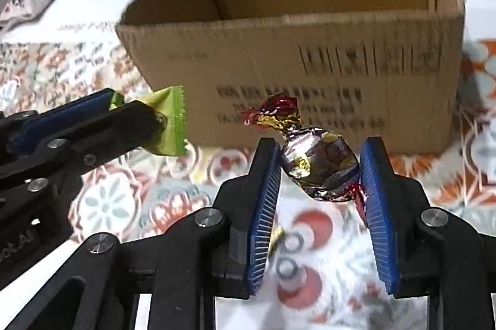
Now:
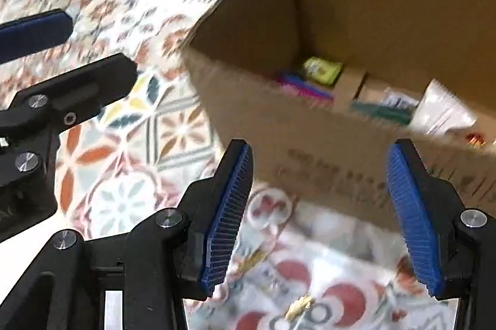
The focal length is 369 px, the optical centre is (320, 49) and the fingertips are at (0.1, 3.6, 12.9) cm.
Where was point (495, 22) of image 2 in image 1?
out of view
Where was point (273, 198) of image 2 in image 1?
[229, 157]
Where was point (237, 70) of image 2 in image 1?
[159, 26]
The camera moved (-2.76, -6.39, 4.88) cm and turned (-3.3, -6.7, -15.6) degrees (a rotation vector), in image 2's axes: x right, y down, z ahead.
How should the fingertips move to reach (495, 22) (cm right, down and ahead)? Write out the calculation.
Same point in image 1: out of view, so can't triangulate
Depth ≈ 25.9 cm
Right of the camera ≈ 13.4 cm
Down from the camera ≈ -2.0 cm
Offset = (right, down, depth) - fingertips = (13.4, -2.0, 25.9) - (0.1, 3.6, 12.9) = (13.3, -5.6, 13.0) cm
Between the fingers? no
